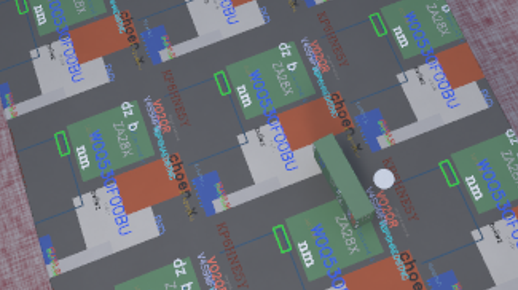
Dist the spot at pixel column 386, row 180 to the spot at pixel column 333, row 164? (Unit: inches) 3
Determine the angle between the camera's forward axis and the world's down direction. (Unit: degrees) 19
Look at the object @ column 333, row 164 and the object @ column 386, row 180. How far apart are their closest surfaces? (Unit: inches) 1
